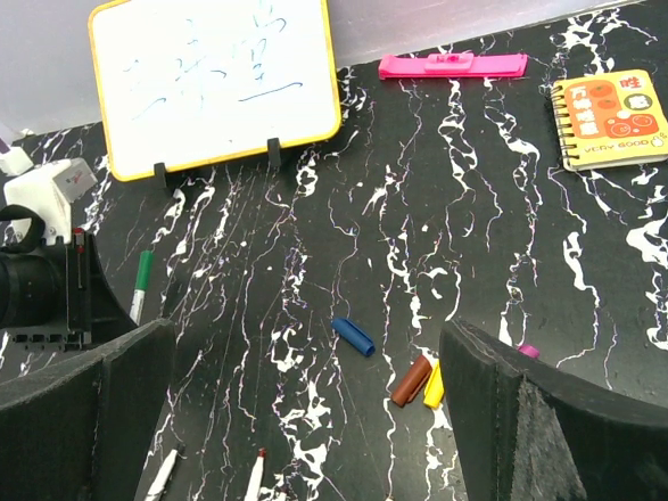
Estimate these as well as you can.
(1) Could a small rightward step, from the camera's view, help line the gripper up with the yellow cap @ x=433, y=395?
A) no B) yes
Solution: B
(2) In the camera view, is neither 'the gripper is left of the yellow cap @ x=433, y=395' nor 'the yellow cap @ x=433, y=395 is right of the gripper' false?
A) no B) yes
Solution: B
